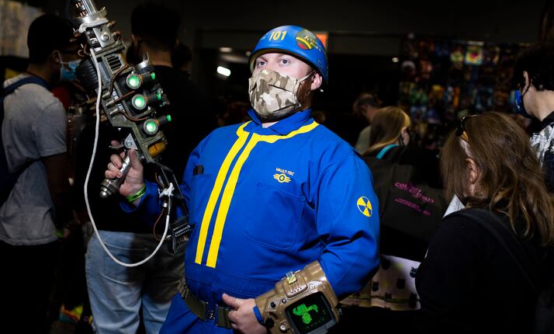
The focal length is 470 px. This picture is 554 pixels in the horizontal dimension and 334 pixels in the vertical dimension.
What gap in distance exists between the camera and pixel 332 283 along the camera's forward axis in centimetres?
128

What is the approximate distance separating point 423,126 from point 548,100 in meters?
4.42

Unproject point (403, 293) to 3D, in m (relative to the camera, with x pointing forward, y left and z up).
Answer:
(2.62, -0.71, -0.71)

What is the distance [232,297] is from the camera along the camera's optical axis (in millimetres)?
1387

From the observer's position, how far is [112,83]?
1.48 m

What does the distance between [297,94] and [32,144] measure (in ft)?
4.65

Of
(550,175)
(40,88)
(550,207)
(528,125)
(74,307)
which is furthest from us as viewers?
(528,125)

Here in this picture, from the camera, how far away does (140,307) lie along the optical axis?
8.59 ft

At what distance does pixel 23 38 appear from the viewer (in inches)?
296

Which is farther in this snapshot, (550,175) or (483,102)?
(483,102)

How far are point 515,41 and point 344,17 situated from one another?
2.89 meters

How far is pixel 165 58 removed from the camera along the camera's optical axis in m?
2.40

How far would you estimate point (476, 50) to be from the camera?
261 inches

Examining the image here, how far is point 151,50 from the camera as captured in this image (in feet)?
7.83

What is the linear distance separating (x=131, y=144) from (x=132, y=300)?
980 mm

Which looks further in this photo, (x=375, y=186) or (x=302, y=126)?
(x=375, y=186)

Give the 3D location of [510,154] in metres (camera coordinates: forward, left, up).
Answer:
(1.46, -0.73, 0.04)

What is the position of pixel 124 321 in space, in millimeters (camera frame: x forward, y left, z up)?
(2227, 717, -725)

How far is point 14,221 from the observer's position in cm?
228

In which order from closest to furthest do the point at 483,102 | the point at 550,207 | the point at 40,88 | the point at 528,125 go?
the point at 550,207 → the point at 40,88 → the point at 528,125 → the point at 483,102

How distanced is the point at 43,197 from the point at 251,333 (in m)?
1.55

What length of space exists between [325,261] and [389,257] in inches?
55.2
